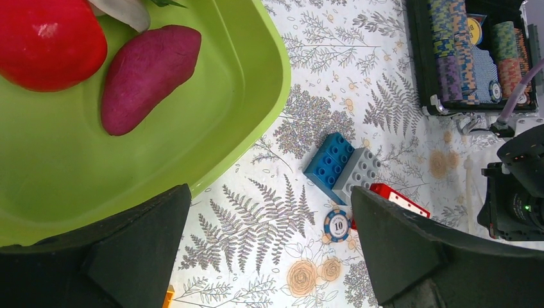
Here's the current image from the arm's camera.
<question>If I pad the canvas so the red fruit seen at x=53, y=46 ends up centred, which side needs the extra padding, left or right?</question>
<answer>left</answer>
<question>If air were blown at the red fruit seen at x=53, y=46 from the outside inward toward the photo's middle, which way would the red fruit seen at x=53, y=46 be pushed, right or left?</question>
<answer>right</answer>
